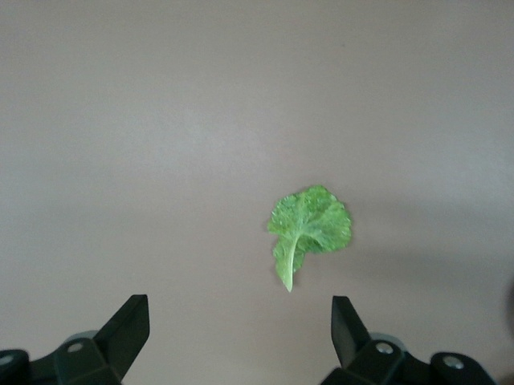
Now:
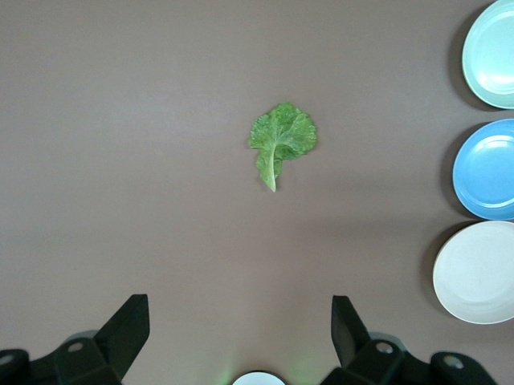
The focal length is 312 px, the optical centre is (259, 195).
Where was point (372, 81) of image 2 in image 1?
[430, 175]
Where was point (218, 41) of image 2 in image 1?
[250, 103]
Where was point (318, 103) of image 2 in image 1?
[359, 192]
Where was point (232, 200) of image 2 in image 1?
[238, 289]
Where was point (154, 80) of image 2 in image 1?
[170, 137]
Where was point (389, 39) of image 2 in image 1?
[458, 129]
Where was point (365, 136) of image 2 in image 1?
[412, 240]
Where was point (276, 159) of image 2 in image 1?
[298, 250]
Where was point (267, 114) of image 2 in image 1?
[294, 195]
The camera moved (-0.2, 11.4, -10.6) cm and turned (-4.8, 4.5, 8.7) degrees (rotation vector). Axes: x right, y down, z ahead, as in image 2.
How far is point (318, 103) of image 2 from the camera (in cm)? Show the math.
In image 1: (359, 192)
Lens distortion: small
Corrected for the turn = (359, 192) rotated by (4.8, -4.5, -8.7) degrees = (330, 153)
Disparity in y = 153 - 103 = 50 px
Pixels from centre = 153 - 195 = -42 px
Depth = (focal length × move down - pixels from centre × move ahead) / disparity = (312 × 11.4 - (-42) × (-10.6)) / 50 = (3556.8 - 445.2) / 50 = 3111.6 / 50 = 62.2 cm
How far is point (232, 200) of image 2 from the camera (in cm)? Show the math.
In image 1: (238, 289)
Lens distortion: small
Corrected for the turn = (238, 289) rotated by (4.8, -4.5, -8.7) degrees = (226, 266)
Disparity in y = 266 - 200 = 66 px
Pixels from centre = 266 - 195 = 71 px
Depth = (focal length × move down - pixels from centre × move ahead) / disparity = (312 × 11.4 - 71 × (-10.6)) / 66 = (3556.8 - (-752.6)) / 66 = 4309.4 / 66 = 65.3 cm
